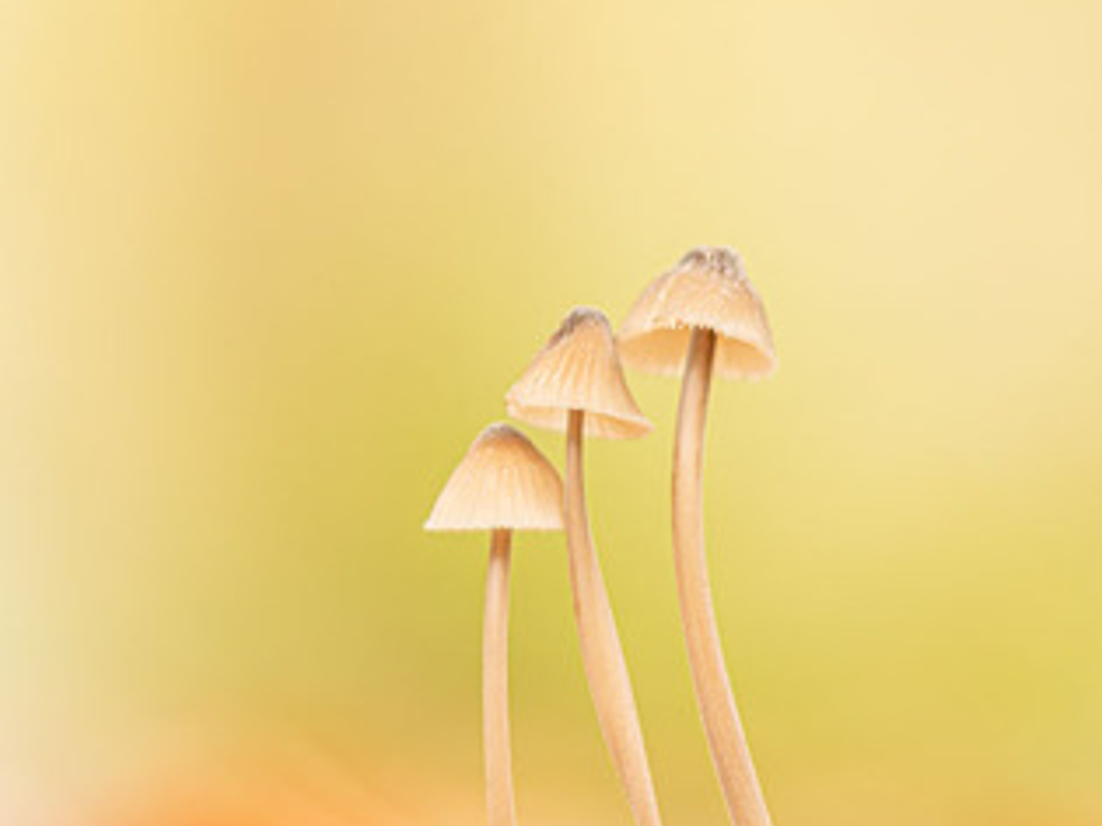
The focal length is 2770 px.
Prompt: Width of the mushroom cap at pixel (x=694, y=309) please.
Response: about 1.1 cm

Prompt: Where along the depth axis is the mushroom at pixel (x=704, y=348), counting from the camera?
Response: about 22.4 cm

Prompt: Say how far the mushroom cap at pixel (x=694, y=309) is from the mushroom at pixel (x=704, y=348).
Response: about 0.7 cm

